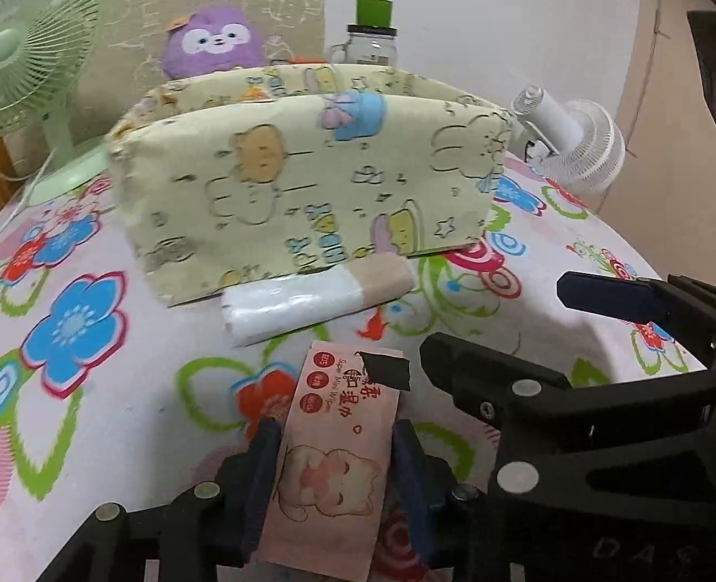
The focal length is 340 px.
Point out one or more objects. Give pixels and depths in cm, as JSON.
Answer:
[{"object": "pink wet-wipe pack", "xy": [334, 466], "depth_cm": 10.4}]

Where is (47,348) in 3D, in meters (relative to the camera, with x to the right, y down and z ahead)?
(-0.181, 0.026, 0.134)

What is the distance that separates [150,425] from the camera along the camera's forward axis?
116 millimetres

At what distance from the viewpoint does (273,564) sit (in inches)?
3.38

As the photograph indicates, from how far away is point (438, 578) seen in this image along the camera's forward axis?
0.086 meters

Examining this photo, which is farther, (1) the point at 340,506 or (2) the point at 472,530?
(1) the point at 340,506

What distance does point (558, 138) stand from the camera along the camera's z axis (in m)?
0.604

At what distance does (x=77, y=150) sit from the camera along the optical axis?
324mm

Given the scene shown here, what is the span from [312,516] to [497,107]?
211 mm

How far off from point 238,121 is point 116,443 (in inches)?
5.53

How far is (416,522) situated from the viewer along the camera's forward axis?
0.069m

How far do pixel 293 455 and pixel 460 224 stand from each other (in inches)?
6.15

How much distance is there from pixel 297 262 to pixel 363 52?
0.409m

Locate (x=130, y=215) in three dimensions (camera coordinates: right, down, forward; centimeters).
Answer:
(-9.3, -3.5, 11.6)

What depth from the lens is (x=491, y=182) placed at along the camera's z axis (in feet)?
0.594

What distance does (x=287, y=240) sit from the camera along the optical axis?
0.158m

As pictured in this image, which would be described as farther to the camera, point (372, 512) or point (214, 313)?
point (214, 313)

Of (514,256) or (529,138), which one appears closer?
(514,256)
